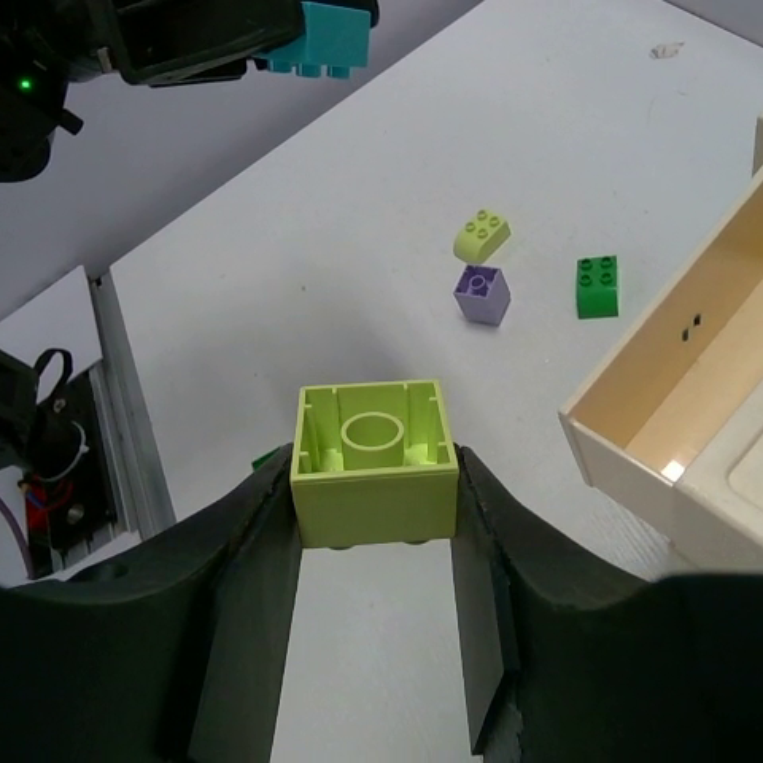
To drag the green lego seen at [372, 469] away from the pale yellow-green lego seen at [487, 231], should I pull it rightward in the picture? no
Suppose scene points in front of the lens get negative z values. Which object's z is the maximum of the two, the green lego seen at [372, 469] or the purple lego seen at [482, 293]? the green lego
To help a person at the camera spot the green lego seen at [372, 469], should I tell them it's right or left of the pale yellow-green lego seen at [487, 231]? left
